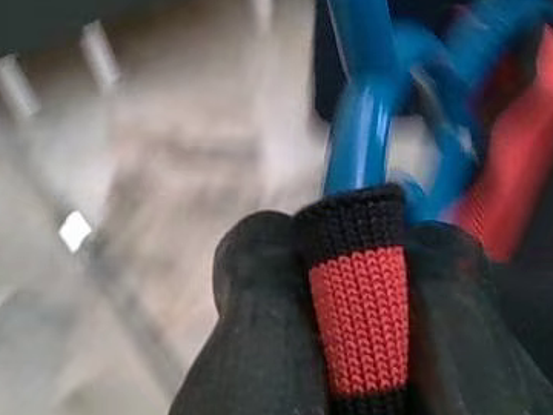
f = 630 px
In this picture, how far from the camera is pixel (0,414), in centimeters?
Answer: 96.5 centimeters
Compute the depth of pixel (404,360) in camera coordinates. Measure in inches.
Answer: 2.5 inches
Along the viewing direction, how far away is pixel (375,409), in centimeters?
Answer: 6.3 centimeters
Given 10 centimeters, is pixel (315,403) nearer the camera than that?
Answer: yep
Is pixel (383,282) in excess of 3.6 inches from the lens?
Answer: nope
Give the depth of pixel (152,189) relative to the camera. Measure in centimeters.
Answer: 123.2 centimeters
